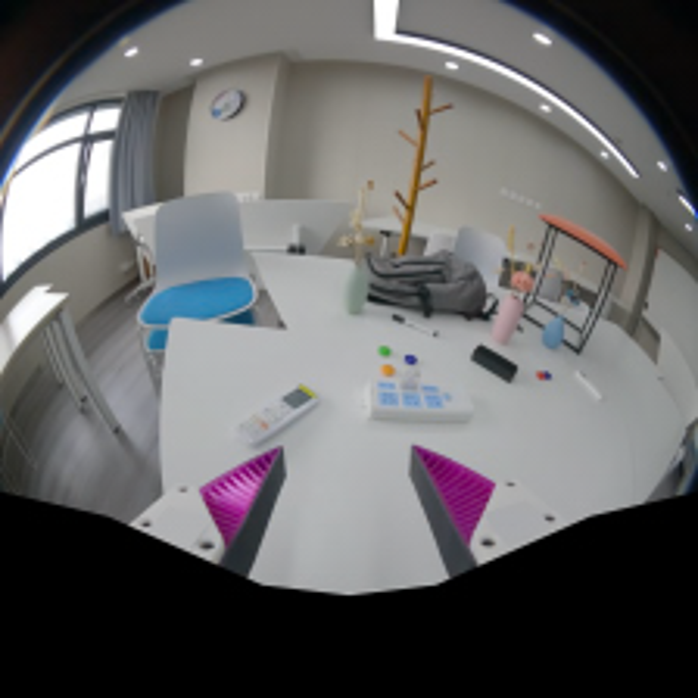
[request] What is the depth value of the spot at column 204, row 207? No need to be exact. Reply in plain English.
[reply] The camera sees the spot at column 204, row 207 at a depth of 0.92 metres.
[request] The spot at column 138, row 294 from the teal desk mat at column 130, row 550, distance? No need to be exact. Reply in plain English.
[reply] The camera can't see the teal desk mat from here.
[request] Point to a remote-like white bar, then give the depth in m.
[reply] column 282, row 409, 0.45 metres
